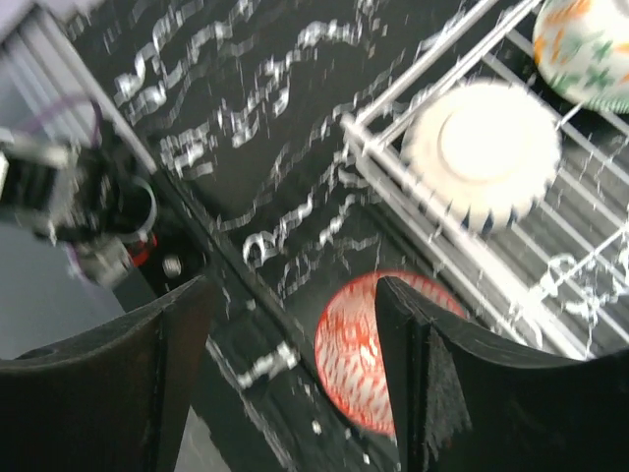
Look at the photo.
Looking at the surface at [313, 222] and the surface at [85, 149], what sits nearer the lens is the surface at [85, 149].
The surface at [272, 452] sits 36 cm from the camera.
Taking depth into account, the surface at [85, 149] and the surface at [322, 393] are 29 cm apart.
Of the surface at [40, 197] and the surface at [262, 287], the one with the larger depth is the surface at [262, 287].
From where the picture was taken, the surface at [330, 337] is about 31 cm away.
The surface at [322, 393] lies at roughly 36 cm from the camera.
